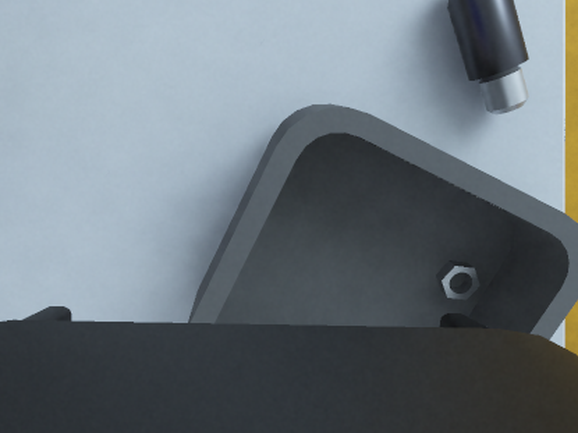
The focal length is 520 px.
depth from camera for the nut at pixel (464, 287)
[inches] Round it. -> Depth: 8 in.
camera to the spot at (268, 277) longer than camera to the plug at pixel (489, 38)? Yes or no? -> yes
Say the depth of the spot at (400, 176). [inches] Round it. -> 8 in from the camera.
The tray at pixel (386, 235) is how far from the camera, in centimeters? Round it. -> Approximately 20 cm.
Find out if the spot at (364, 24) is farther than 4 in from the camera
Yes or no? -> yes
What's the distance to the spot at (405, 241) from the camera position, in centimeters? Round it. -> 20 cm or so.
